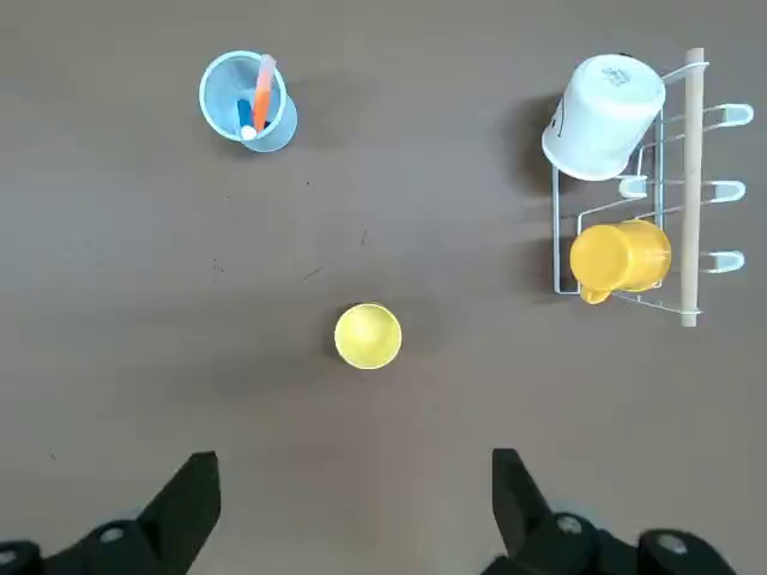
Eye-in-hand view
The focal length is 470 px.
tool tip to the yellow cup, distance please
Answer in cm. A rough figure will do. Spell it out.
forty-four centimetres
